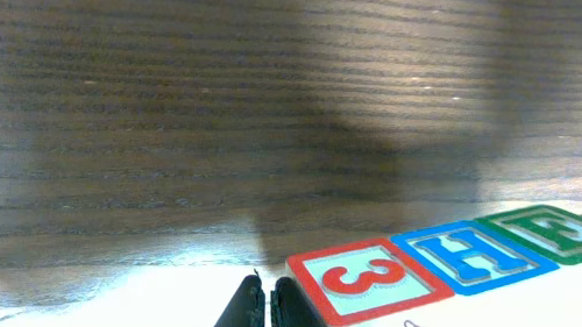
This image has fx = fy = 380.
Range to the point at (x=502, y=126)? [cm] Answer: I'd estimate 15.3 cm.
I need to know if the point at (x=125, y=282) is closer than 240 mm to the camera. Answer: Yes.
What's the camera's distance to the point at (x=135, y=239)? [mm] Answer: Roughly 108 mm from the viewpoint.
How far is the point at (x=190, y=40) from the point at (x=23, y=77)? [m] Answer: Straight line: 0.044 m.
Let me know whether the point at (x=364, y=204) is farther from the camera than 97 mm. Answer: Yes.
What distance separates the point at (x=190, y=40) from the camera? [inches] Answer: I'd estimate 4.2 in.
